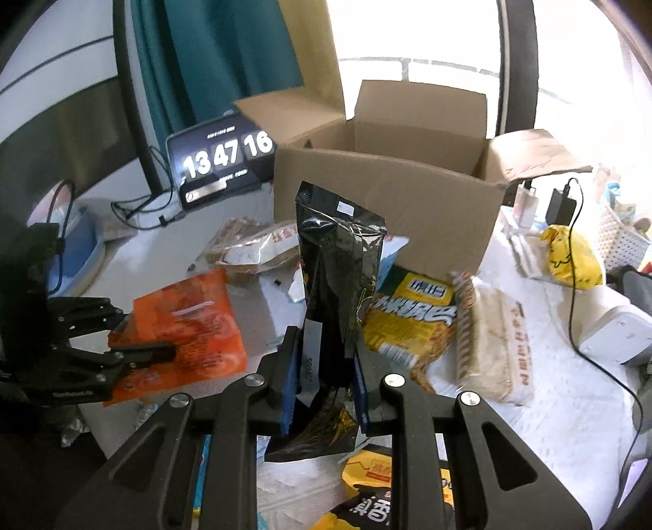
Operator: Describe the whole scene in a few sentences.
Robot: A wide-angle view shows a cluttered table with a white covering, where dark gripper jaws are closed around a glossy packet. Colourful food packages lie around an open cardboard box, with a digital clock to the left and cables on both sides. A teal curtain hangs in the background beside a bright area.
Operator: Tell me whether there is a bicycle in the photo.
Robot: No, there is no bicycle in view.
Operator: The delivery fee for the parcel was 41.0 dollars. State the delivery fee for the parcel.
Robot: 41.0 dollars
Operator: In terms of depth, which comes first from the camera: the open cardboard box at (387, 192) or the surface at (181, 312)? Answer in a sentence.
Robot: The surface at (181, 312) is the nearer one.
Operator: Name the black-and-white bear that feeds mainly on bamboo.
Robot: The giant panda
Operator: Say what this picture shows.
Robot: A black gripper holds a shiny black pouch over a white-covered table with snack bags and an open cardboard box.
